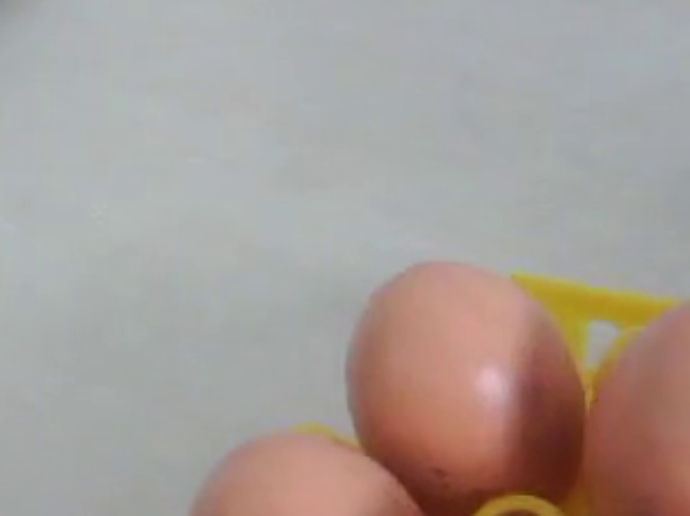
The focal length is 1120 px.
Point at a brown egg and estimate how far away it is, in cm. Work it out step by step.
Location: (467, 393)
Edge pixels: (426, 262), (495, 494)
Span in pixels = sqrt((495 - 426)^2 + (494 - 262)^2) = 242 px
Physical span: about 4.3 cm
Distance = focal length * physical span / span in pixels = 1120 * 4.3 / 242 = 19.9 cm
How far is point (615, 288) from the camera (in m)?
0.300
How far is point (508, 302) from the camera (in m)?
0.196
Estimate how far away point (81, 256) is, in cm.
40.2
